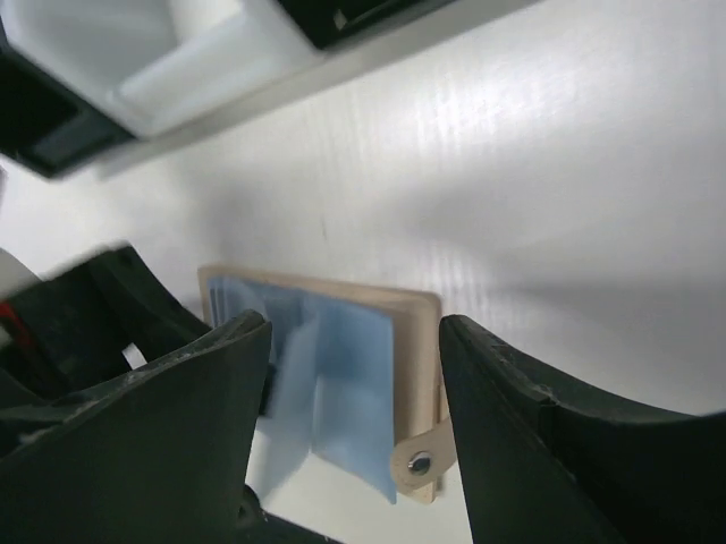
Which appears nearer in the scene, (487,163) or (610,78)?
(610,78)

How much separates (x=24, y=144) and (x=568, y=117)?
30.6 cm

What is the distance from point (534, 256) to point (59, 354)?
7.92 inches

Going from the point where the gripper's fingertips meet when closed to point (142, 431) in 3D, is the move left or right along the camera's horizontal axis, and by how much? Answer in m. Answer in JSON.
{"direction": "left", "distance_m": 0.029}

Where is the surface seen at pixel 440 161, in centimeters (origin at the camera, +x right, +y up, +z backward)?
(3.2, 4.3, -17.8)

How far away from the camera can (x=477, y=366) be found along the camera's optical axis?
10.5 centimetres

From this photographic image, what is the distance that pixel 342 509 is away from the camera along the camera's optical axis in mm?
260

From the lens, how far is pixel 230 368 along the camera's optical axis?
10.8 cm

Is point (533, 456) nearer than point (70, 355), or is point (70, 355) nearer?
point (533, 456)

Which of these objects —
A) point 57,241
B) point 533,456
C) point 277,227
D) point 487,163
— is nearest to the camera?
point 533,456

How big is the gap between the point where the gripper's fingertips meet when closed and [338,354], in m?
0.079

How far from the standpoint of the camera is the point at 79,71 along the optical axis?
19.8 cm

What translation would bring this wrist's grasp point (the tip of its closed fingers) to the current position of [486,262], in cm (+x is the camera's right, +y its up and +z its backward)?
(5.3, 2.1, -2.8)

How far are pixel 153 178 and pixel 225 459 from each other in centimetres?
23.2

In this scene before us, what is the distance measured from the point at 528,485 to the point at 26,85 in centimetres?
32.5

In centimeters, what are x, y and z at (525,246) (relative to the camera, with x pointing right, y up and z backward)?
(6.3, 0.8, -16.8)

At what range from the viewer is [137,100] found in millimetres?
206

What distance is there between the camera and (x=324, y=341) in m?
0.228

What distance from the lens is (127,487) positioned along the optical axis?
0.203 ft

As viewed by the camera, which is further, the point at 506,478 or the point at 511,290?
the point at 511,290

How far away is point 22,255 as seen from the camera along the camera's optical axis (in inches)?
17.05

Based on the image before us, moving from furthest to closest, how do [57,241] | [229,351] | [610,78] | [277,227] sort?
[57,241] → [277,227] → [610,78] → [229,351]

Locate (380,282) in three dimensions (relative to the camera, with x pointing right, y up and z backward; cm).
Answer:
(0.9, -0.7, -20.7)

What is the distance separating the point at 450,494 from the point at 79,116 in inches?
10.78

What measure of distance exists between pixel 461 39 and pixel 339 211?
8.8 centimetres

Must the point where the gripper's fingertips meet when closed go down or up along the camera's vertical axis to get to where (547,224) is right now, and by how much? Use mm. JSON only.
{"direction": "up", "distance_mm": 35}

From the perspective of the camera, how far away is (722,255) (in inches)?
5.34
